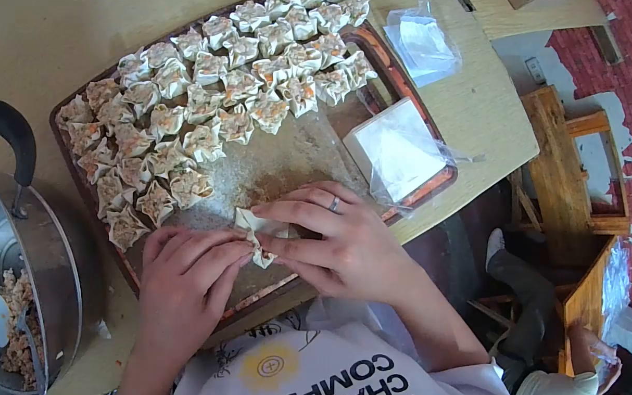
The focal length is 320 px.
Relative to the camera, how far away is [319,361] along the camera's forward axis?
0.235 metres

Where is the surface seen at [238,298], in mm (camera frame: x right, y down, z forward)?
(-73, 97, 290)

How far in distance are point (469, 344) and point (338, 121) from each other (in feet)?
0.974

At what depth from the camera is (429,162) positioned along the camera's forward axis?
12.31 inches

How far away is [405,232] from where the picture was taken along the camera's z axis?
35.3cm

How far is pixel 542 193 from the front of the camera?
51.92 inches

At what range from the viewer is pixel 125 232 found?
0.820ft

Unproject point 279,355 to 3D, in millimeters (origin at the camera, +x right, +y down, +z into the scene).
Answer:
(-28, 134, 248)

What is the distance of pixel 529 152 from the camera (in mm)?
419

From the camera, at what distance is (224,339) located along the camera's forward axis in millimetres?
304

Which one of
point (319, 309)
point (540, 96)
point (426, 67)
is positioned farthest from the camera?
point (540, 96)

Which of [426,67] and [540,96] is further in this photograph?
[540,96]

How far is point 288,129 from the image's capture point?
0.313 metres

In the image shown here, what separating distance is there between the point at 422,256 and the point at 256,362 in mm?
1371

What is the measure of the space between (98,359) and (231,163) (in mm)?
264

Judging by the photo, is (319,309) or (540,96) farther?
(540,96)

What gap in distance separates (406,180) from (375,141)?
49 mm

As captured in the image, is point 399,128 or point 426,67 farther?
point 426,67

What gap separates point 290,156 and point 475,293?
64.32 inches

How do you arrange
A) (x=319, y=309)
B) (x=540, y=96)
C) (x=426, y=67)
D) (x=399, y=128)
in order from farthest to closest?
(x=540, y=96)
(x=426, y=67)
(x=319, y=309)
(x=399, y=128)

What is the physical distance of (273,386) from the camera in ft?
0.720

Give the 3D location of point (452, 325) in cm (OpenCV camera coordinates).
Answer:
(15.8, 13.5, 31.4)

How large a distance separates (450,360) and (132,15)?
56.0 centimetres
